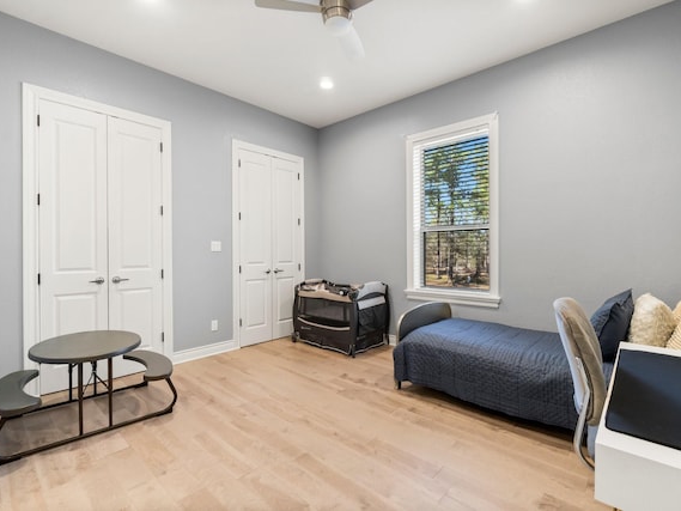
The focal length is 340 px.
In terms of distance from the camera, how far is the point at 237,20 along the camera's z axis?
8.92 ft

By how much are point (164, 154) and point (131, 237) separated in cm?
91

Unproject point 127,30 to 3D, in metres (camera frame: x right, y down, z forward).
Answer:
(-1.75, -1.85, 2.88)

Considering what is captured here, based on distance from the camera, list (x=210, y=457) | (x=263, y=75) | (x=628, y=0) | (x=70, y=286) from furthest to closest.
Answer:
(x=263, y=75), (x=70, y=286), (x=628, y=0), (x=210, y=457)

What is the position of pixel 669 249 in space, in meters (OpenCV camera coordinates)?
(2.42, -0.04, 2.38)

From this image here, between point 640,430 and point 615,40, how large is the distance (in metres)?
3.19

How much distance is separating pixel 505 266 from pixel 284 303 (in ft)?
9.22

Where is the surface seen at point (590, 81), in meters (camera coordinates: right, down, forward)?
(2.07, -1.44, 2.71)

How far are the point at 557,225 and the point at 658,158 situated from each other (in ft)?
2.66

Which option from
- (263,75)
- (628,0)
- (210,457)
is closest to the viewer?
(210,457)

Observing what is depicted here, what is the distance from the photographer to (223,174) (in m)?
3.99

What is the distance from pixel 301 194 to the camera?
482 cm

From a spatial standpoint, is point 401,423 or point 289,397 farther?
point 289,397

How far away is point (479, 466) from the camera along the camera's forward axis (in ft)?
6.00

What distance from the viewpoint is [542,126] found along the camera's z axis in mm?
2969

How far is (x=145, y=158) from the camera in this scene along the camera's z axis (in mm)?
3427

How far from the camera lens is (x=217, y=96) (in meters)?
3.96

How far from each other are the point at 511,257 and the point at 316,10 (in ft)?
8.52

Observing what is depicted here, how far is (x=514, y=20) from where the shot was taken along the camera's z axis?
2600 millimetres

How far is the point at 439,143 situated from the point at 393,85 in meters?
0.81

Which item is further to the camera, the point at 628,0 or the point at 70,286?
the point at 70,286

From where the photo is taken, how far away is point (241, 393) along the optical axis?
2.87 metres

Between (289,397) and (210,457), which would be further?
(289,397)
